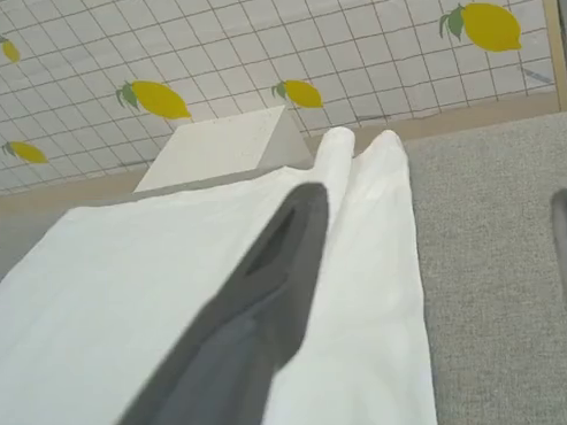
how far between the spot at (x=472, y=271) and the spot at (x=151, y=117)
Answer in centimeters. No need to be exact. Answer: 92
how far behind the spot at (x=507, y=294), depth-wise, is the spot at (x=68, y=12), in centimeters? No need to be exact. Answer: 73
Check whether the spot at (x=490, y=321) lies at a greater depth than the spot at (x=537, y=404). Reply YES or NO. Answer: YES
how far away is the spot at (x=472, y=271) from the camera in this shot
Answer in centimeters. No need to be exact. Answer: 29
